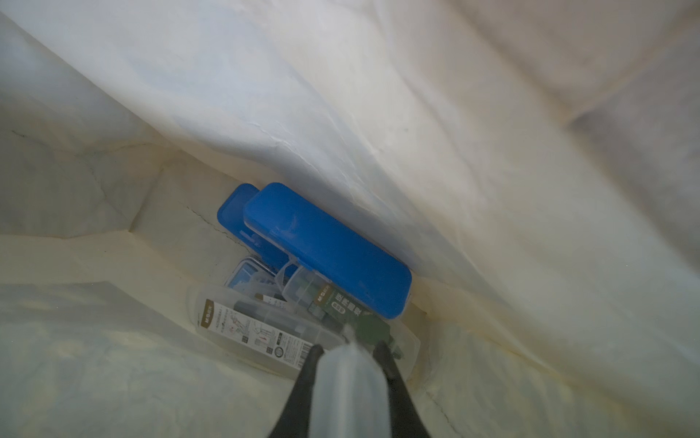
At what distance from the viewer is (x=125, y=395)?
11.0cm

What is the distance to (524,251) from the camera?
0.061m

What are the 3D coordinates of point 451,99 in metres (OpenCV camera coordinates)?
(0.021, -0.023, 0.051)

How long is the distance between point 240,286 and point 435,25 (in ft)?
0.871

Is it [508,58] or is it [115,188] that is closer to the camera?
[508,58]

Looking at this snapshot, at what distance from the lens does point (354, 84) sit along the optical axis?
0.240 ft

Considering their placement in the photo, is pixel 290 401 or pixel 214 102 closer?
pixel 290 401

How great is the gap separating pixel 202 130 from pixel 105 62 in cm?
5.7

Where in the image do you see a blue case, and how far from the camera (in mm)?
(330,250), 212 mm

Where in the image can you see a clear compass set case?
[350, 387]

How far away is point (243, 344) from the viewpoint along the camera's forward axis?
195 mm

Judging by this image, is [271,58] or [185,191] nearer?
[271,58]

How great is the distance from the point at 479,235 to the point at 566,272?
2.1cm

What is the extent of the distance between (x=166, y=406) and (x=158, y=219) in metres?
0.213

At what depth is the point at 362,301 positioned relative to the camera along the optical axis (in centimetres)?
20.5

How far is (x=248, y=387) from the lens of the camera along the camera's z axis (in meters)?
0.155

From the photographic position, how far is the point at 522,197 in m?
0.052

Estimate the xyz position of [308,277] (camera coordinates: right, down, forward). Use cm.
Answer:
(-3.5, 5.0, 21.7)

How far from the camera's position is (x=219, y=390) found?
0.142 meters
